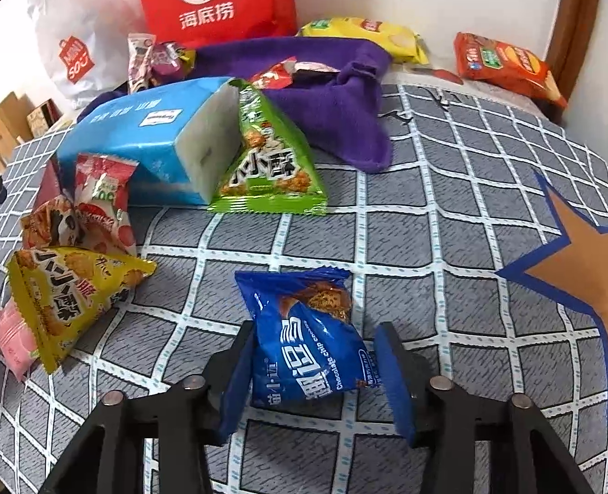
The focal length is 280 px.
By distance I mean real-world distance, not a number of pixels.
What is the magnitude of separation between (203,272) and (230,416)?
88 mm

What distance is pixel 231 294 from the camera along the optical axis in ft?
0.448

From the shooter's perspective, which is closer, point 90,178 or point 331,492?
point 331,492

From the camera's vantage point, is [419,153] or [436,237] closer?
[436,237]

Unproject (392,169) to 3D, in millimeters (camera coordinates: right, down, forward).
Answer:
(58, -52, 177)

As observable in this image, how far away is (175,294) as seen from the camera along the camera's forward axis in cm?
13.9

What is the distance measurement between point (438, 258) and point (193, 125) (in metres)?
0.151

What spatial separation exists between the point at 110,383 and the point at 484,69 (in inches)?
19.99

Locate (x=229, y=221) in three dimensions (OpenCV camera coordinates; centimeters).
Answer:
(-4.4, -1.5, 16.4)

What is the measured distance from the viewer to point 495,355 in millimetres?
100

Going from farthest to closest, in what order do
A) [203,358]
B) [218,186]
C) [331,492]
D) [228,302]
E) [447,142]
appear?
[447,142] → [218,186] → [228,302] → [203,358] → [331,492]

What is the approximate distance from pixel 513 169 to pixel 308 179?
0.544 feet

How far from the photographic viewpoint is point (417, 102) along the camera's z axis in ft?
0.746

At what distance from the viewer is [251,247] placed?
15.1 cm

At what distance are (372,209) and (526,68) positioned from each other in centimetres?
39.9

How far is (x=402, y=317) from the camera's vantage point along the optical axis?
12.0cm

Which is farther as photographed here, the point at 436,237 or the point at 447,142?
the point at 447,142

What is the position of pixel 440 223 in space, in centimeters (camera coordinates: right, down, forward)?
(7.7, -1.4, 14.7)

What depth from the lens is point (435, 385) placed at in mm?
72

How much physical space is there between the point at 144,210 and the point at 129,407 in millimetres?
144

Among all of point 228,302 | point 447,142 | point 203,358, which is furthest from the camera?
point 447,142

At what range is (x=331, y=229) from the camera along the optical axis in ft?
0.503

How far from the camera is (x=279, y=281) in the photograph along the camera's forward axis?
0.386 feet
